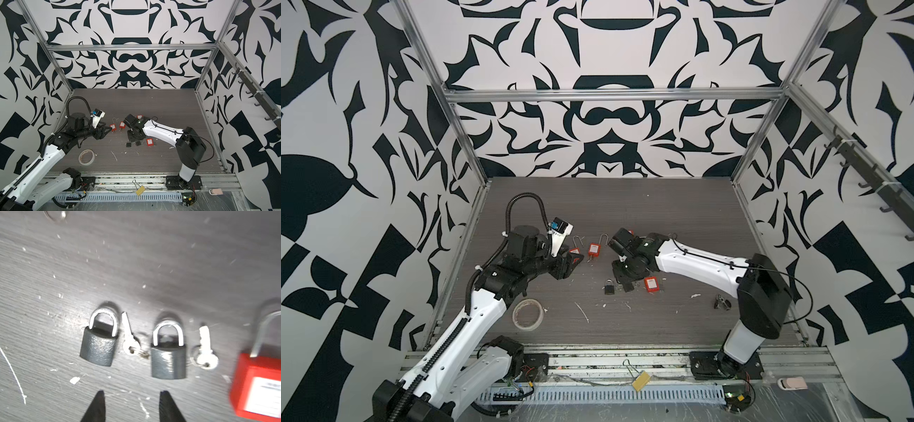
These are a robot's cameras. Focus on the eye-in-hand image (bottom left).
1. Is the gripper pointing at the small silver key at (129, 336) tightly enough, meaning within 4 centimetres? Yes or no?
Yes.
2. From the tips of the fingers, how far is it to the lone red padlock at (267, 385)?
About 11.3 centimetres.
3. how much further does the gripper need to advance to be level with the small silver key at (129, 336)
About 7.0 centimetres.
